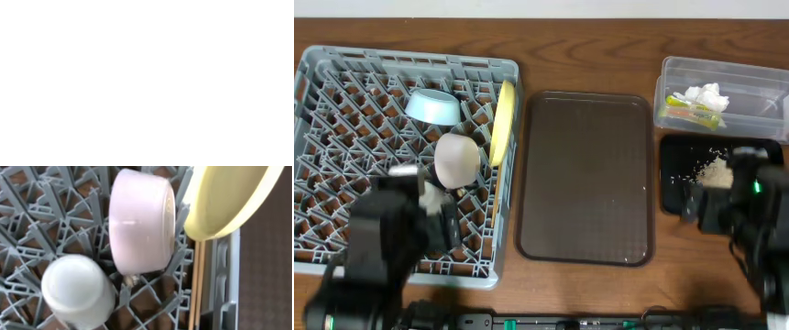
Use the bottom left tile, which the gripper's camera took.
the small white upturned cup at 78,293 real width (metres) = 0.057
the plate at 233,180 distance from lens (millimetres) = 278
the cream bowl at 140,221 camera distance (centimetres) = 23.7
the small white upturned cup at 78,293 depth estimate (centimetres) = 22.0
